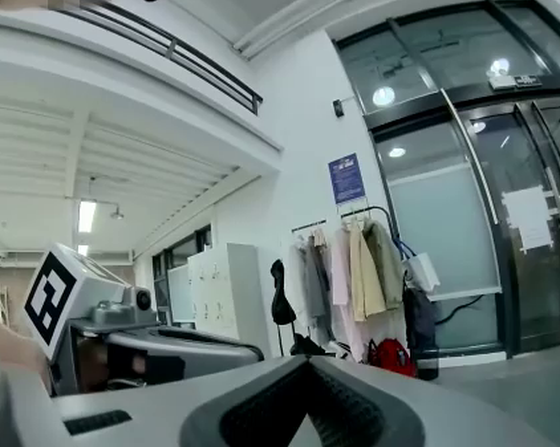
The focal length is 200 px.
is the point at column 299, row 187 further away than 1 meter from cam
Yes.
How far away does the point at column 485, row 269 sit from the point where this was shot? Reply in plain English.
1.23 meters or so.
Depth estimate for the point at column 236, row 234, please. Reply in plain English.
Maybe 2.76 meters.
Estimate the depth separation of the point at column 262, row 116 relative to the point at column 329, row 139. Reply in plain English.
0.76 meters more distance.
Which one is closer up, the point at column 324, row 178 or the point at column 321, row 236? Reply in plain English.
The point at column 321, row 236 is closest.
